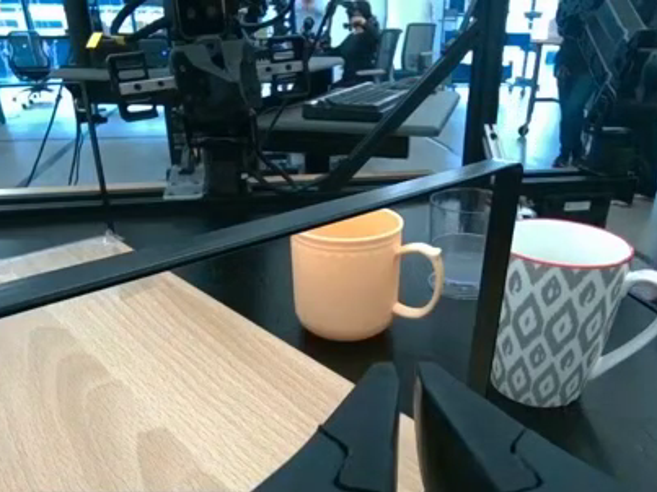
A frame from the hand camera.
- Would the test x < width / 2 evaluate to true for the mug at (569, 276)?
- No
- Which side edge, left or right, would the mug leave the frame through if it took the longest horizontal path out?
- Left
